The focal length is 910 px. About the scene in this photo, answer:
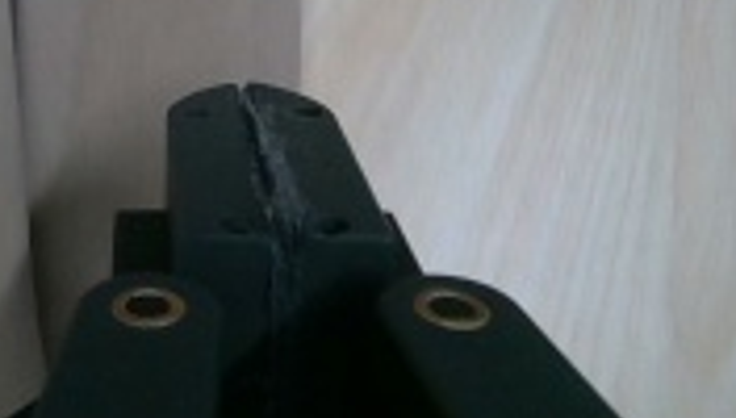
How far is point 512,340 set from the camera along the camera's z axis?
0.07 m

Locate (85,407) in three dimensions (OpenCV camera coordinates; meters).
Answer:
(-0.019, 0.013, 0.059)

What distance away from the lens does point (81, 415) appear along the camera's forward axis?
0.193 ft

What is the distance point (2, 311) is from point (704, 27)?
128mm

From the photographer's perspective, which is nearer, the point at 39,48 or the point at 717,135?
the point at 39,48

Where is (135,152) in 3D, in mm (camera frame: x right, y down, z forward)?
(-27, -6, 103)

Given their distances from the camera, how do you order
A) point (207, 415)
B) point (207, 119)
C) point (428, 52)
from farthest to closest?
point (428, 52) > point (207, 119) > point (207, 415)

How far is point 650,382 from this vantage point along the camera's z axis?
14.5 cm

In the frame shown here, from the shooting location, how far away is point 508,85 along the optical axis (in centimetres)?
15.0

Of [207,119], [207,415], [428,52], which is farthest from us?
[428,52]

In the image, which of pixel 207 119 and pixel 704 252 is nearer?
pixel 207 119

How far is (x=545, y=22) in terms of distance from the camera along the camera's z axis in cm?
15.5

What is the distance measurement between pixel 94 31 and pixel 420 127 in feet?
0.18

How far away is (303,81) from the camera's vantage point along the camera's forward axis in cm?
13.7

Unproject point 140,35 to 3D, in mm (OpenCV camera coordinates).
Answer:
(-28, -21, 108)

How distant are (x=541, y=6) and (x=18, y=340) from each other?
10.3 centimetres

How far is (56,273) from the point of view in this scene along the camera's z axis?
0.09 meters

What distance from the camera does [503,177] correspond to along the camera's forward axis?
0.14 meters

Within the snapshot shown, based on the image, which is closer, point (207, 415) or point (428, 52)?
point (207, 415)

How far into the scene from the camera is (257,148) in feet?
0.30

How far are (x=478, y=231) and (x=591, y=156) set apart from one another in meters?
0.02

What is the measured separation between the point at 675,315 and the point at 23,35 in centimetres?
10.4

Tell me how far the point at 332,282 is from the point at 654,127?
9.3 centimetres
